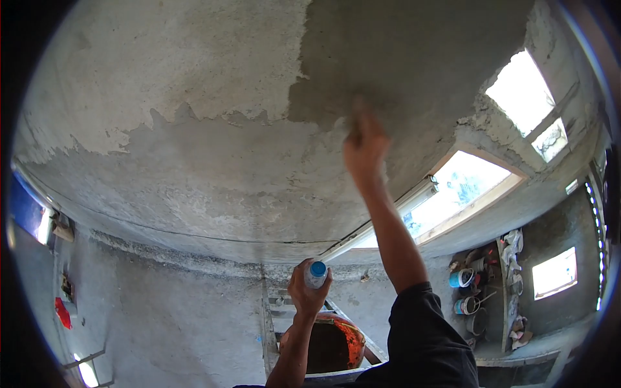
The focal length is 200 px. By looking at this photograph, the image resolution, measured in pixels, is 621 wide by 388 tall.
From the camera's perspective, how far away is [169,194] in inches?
25.48

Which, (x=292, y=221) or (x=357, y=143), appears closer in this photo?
(x=357, y=143)

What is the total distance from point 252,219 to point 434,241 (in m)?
1.421

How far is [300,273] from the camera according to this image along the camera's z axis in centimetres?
39.7

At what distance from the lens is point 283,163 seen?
53.6cm

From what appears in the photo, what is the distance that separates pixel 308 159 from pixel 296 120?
135mm

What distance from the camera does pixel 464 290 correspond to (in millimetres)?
2192

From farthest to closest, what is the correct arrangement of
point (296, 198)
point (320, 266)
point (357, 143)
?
point (296, 198)
point (320, 266)
point (357, 143)

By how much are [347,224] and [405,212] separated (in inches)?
13.72

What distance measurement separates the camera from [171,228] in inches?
39.63

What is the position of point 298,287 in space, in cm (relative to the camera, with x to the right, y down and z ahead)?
(-3.2, 19.4, 37.9)

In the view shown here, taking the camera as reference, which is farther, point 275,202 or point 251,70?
point 275,202

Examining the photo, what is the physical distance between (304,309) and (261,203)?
0.463 m

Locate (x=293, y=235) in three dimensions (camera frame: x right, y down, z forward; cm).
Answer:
(-11.4, 23.2, 107.5)

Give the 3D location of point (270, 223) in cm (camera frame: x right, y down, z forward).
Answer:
(-20.5, 14.0, 92.2)

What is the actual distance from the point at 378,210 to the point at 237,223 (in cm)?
77.2

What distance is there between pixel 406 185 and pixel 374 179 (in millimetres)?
414

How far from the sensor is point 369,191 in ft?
1.045

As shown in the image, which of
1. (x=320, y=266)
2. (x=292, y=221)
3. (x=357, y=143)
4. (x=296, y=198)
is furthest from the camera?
(x=292, y=221)

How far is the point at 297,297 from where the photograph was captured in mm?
380

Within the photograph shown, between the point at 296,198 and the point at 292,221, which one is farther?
the point at 292,221

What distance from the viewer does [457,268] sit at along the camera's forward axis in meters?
2.366

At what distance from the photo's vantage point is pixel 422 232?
5.466 feet
